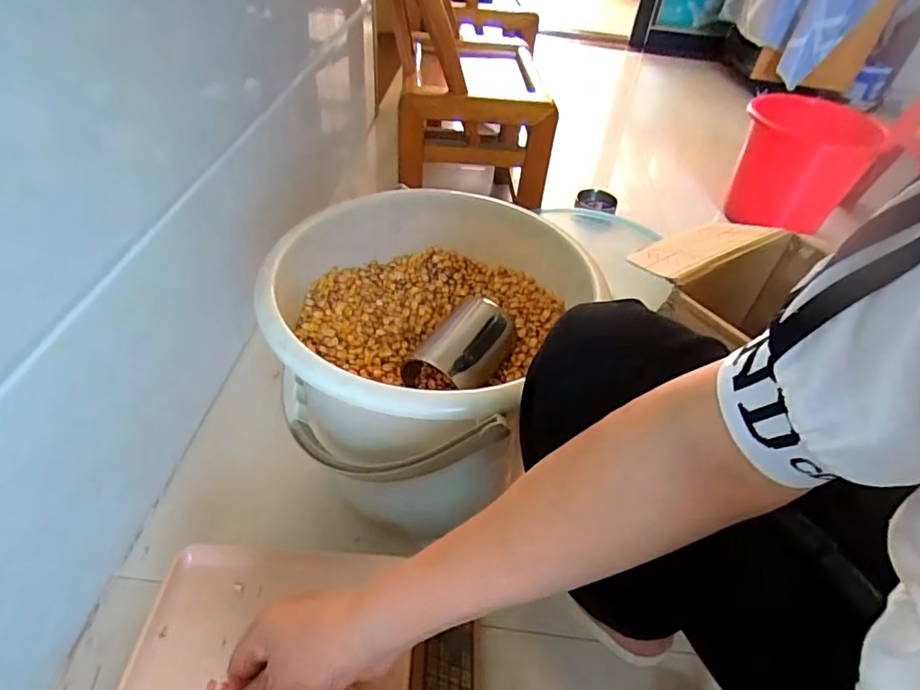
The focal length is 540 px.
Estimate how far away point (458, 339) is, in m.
0.550
